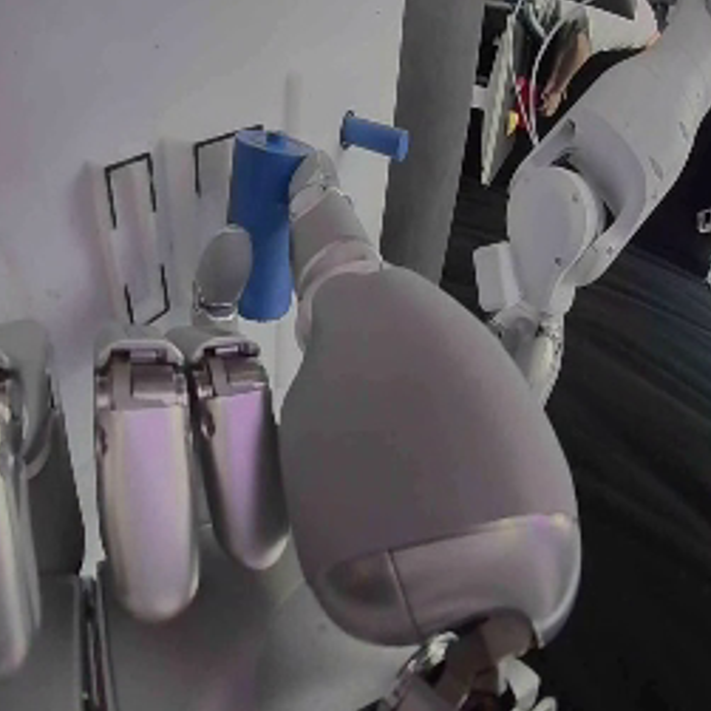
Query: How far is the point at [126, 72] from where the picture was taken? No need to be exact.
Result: About 10 centimetres
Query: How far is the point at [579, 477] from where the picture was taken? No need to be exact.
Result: About 96 centimetres
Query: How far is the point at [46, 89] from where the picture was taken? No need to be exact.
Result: About 8 centimetres
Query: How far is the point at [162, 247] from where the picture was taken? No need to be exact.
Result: About 14 centimetres
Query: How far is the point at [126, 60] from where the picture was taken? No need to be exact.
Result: About 10 centimetres
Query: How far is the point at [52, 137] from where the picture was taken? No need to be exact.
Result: About 9 centimetres
